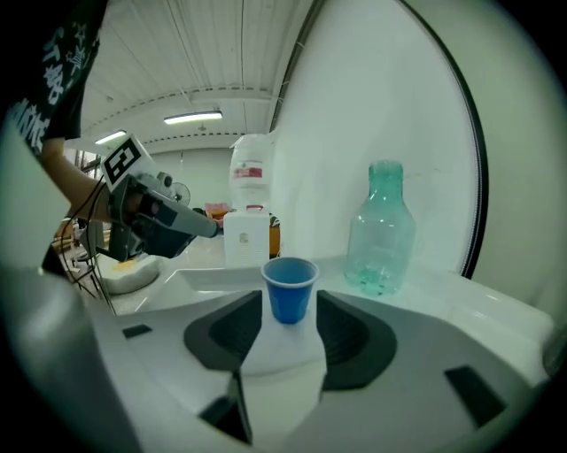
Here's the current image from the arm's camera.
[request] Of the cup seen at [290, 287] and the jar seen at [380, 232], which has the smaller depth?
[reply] cup
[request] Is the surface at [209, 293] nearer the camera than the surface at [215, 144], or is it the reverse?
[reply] surface at [209, 293]
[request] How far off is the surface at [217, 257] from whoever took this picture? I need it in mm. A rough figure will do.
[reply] 2111
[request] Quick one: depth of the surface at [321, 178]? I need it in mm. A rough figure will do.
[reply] 714
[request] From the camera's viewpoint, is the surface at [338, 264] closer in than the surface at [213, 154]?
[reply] yep
